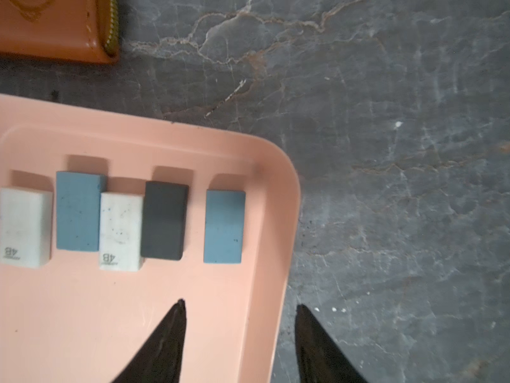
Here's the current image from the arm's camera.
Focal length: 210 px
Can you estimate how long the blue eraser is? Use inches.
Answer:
1.8 in
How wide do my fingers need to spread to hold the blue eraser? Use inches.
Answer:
1.0 in
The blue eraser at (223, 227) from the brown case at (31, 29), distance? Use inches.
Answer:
5.3 in
